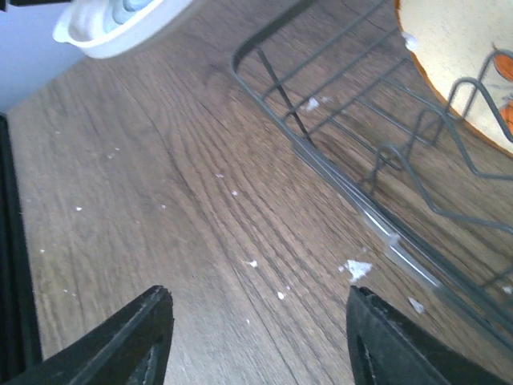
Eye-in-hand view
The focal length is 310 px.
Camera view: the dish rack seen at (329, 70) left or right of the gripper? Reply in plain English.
To grasp the dish rack seen at (329, 70), the jaws have to slide right.
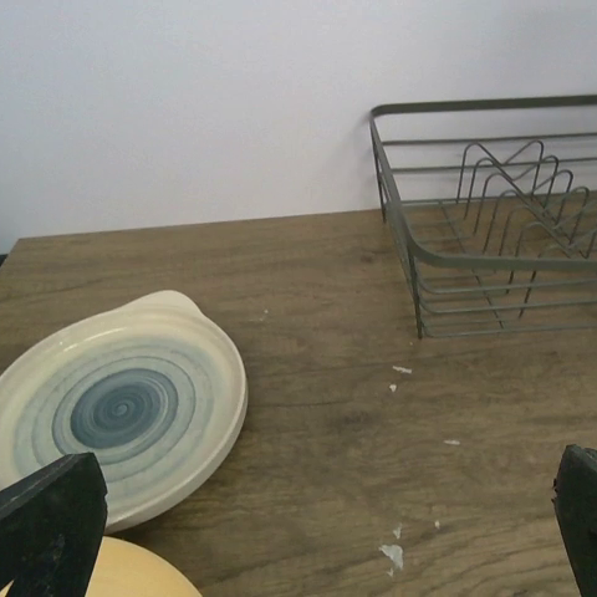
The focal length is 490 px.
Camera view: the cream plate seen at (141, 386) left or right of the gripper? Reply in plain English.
To grasp the cream plate seen at (141, 386), the jaws have to slide left.
